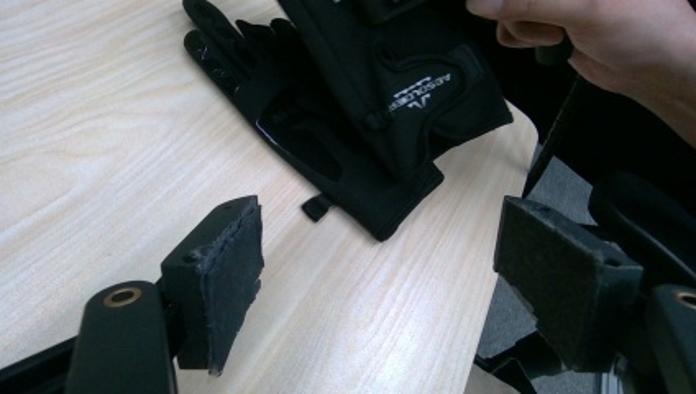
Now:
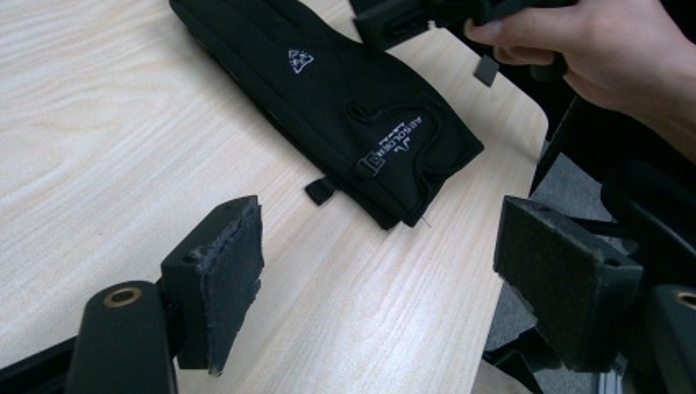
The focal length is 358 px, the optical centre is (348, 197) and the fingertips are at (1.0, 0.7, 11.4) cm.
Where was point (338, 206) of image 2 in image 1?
[334, 222]
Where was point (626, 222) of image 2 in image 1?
[612, 231]
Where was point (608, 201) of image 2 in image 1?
[594, 211]
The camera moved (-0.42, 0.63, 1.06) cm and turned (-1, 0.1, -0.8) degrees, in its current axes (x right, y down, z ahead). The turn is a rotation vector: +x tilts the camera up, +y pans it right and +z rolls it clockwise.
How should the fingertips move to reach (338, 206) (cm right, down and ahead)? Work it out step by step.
Match in image 1: (334, 222)
Lens distortion: small, but the point shifts too little to triangulate reliably
Estimated depth ≈ 21.1 cm
Right of the camera = (x − centre x) × depth / focal length = (338 − 348) × 21.1 / 358 = -0.6 cm
Down from the camera = (y − centre y) × depth / focal length = (206 − 197) × 21.1 / 358 = 0.5 cm
Offset = (right, down, depth) − fingertips = (-0.6, 0.5, 21.1) − (1.0, 0.7, 11.4) = (-1.6, -0.2, 9.7) cm
Between the fingers? no
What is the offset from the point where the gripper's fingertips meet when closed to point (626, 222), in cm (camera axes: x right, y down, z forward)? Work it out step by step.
Match in image 1: (612, 231)
Lens distortion: small
Without the rotation = (612, 231) rotated by (1, -0.1, 0.8) degrees = (610, 228)
Parallax in x = 610 − 626 = -16 px
Pixels from centre = 610 − 348 = 262 px
Depth = (focal length × move right − pixels from centre × move ahead) / parallax = (358 × (-0.42) − 262 × 1.06) / (-16) = (-150.36 − 277.72) / (-16) = -428.08 / (-16) = 26.8 cm
Right of the camera ≈ 21.1 cm
Down from the camera ≈ 1.9 cm
Offset = (right, down, depth) − fingertips = (21.1, 1.9, 26.8) − (1.0, 0.7, 11.4) = (20.1, 1.2, 15.4) cm
Between the fingers? no
